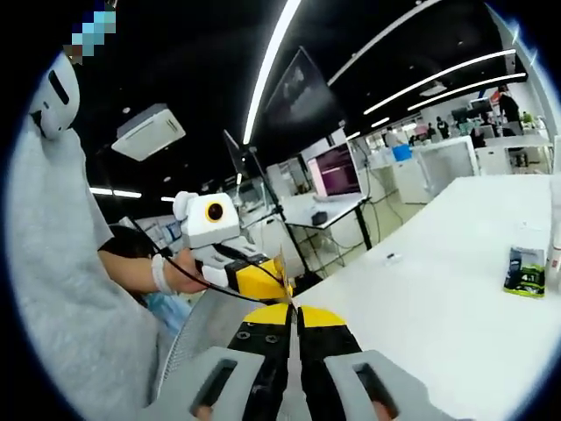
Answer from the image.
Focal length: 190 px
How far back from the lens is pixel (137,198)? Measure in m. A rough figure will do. 3.41 m, roughly.
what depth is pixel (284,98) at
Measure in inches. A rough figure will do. Roughly 29 in.
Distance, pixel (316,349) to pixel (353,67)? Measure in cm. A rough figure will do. Looks like 389 cm.
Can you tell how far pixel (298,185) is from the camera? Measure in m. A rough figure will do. Roughly 5.50 m.
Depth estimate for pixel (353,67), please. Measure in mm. Estimated at 2424 mm.
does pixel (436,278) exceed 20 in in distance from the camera no
